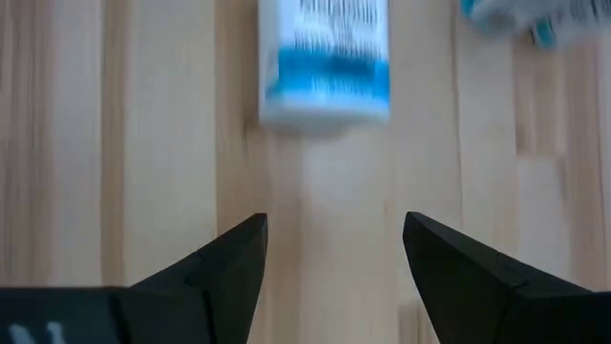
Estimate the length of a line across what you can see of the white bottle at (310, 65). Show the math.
Physical size ≈ 4.9 cm
Edges: (260, 66), (389, 64)
Size in the image = √((389 − 260)² + (66 − 64)²) = 129 px
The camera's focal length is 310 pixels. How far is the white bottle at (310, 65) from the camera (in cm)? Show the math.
Distance = focal length × physical size ÷ size in the image = 310 × 4.9 ÷ 129 = 11.8 cm
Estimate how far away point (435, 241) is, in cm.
8.4
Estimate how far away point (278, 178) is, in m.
0.143
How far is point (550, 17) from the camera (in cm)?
18.2
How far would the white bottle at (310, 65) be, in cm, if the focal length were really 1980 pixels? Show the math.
Distance = focal length × physical size ÷ size in the image = 1980 × 4.9 ÷ 129 = 75.2 cm
